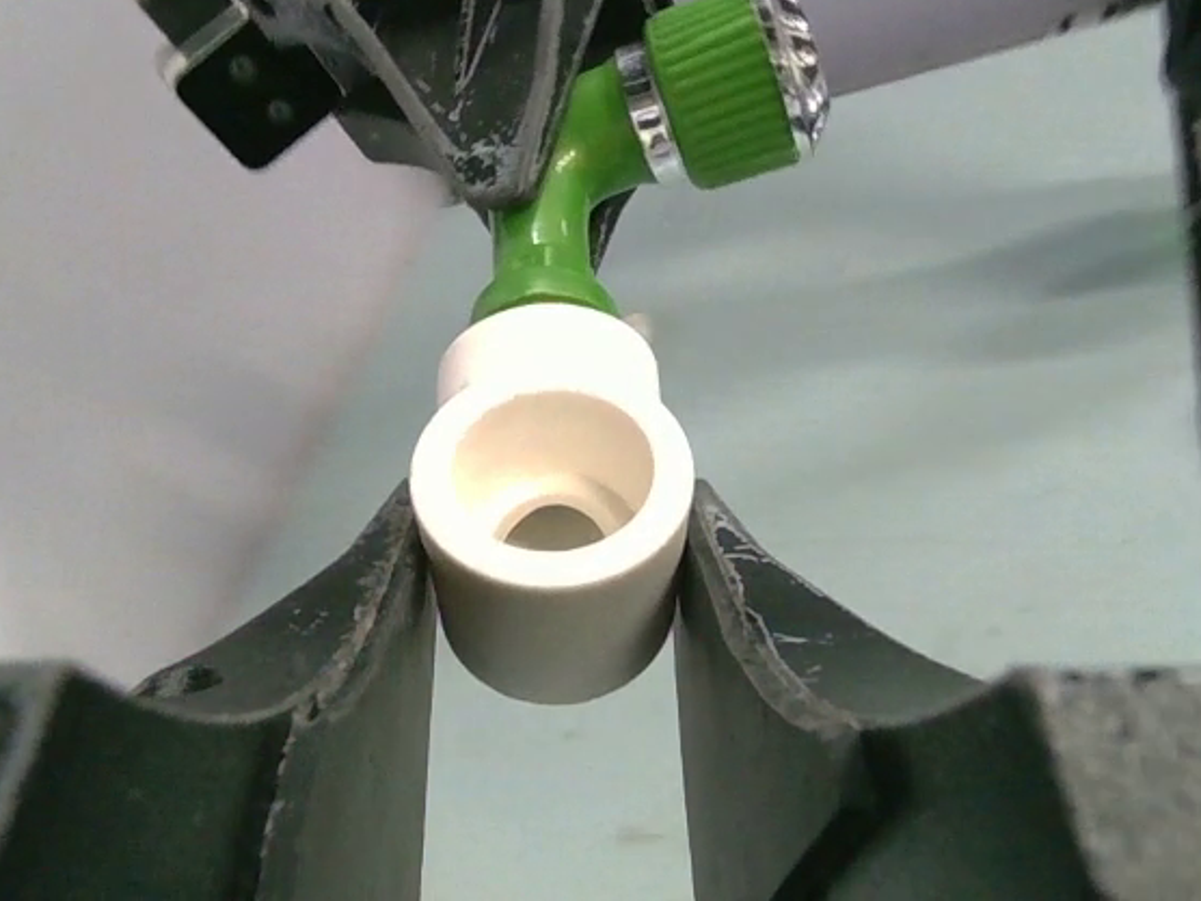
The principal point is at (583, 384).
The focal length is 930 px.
Query: Taking the camera as the origin, where is the white fitting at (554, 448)? Express it as x, y, z in millimetres along x right, y down, z forward.
Result: -4, 9, 128
Query: quick one: x, y, z of the ribbed round knob from the camera in millimetres? axes x right, y down, z forward.
Result: 28, -62, 174
